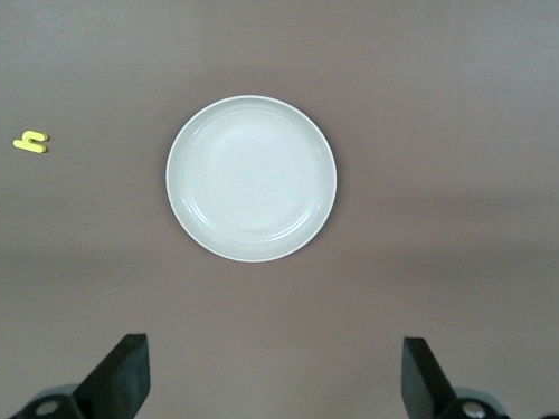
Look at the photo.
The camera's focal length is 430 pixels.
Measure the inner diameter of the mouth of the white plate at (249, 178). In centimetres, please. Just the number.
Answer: 18.7
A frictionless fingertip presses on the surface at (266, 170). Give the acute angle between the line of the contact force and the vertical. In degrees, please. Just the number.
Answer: 1
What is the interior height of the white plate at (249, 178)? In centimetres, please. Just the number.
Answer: 1.8
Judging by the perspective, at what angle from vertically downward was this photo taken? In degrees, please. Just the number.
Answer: 15
